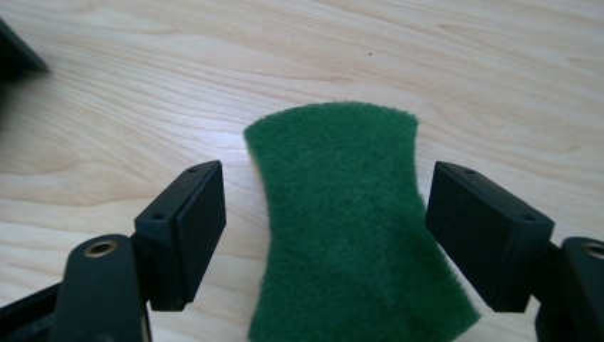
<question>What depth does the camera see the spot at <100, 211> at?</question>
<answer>It's about 148 mm away.</answer>
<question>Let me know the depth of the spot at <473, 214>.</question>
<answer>79 mm or so.</answer>
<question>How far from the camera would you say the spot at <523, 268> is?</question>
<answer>About 68 mm.</answer>
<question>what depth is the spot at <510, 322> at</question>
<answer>Maybe 127 mm.</answer>
